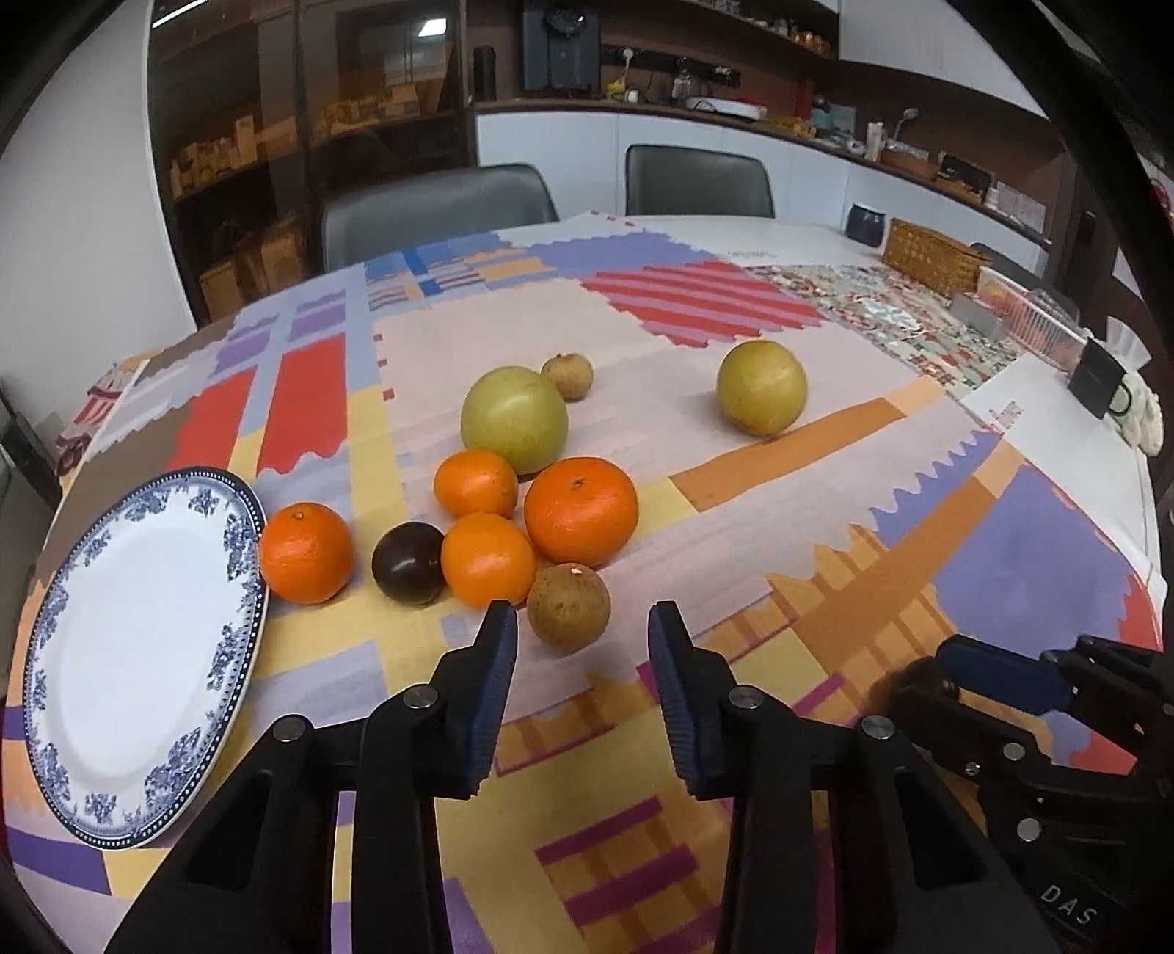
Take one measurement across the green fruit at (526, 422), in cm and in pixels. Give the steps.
Real size ≈ 4.6 cm
Opposite edges: (468, 393), (564, 442)
Size in the image = √((564 - 468)² + (442 - 393)²) = 108 px
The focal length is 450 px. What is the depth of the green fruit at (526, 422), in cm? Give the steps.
Distance = focal length × real size / size in the image = 450 × 4.6 / 108 = 19.2 cm
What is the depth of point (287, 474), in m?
0.208
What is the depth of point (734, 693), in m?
0.078
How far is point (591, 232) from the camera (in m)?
0.544
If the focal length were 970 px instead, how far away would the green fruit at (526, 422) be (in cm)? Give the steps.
Distance = focal length × real size / size in the image = 970 × 4.6 / 108 = 41.3 cm
